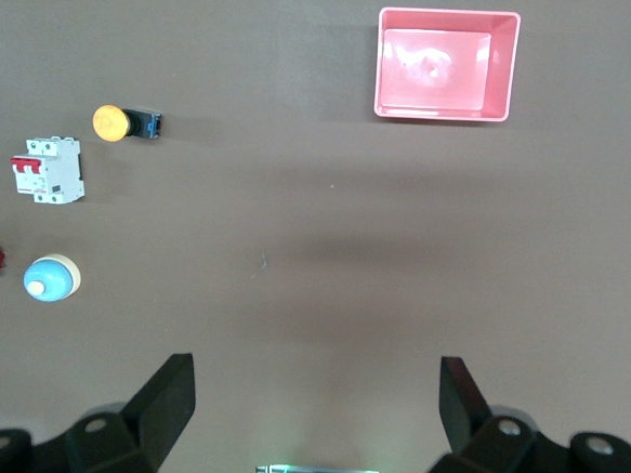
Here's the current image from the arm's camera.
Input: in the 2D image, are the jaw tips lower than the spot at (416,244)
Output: yes
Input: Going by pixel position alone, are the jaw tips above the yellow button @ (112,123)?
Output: no
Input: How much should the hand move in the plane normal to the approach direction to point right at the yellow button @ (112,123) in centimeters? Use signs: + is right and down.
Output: (-24.4, -12.4)
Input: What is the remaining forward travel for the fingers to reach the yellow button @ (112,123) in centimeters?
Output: 30.7
